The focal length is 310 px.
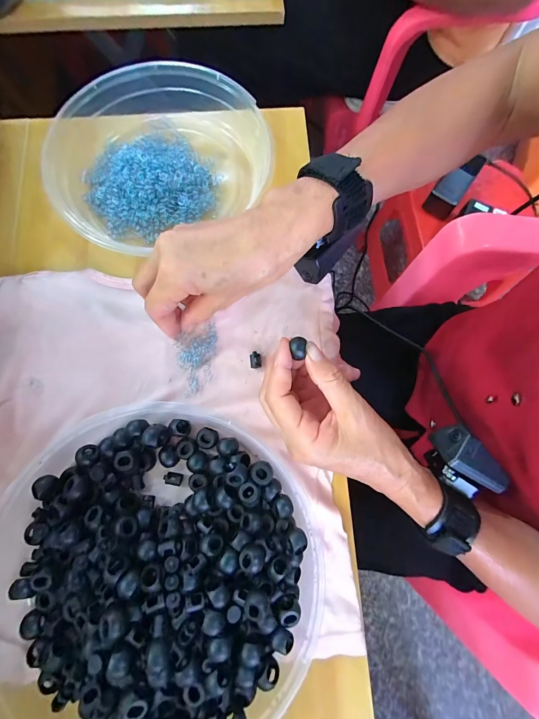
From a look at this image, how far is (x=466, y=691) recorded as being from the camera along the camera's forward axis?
0.665 metres

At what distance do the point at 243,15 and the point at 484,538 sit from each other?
68.3cm

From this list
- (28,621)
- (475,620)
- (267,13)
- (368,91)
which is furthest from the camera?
(368,91)

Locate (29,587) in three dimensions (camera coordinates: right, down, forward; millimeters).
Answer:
(-173, 165, 230)

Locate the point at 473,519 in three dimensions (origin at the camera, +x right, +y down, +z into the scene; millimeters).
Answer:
(154, 120, 231)

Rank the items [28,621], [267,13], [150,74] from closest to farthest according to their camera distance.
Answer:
1. [28,621]
2. [150,74]
3. [267,13]

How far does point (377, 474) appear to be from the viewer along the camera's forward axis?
8.81 inches

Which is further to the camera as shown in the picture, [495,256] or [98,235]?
[495,256]

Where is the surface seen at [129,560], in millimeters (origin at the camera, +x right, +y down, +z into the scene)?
(-97, 139, 218)

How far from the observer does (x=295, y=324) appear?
0.287m

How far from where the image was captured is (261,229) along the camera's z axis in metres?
0.211

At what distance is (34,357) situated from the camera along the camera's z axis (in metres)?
0.284

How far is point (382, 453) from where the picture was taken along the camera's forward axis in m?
0.217

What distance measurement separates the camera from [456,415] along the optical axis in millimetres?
344

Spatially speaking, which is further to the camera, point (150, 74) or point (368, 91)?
point (368, 91)

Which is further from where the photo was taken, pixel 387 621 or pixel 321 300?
pixel 387 621

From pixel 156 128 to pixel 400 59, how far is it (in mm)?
429

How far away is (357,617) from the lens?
0.238 metres

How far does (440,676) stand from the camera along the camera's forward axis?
66.5 centimetres

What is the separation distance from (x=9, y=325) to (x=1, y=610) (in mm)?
228

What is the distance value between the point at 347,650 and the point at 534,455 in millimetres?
210

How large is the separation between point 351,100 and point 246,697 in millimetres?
824

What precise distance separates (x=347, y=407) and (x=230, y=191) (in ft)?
0.810
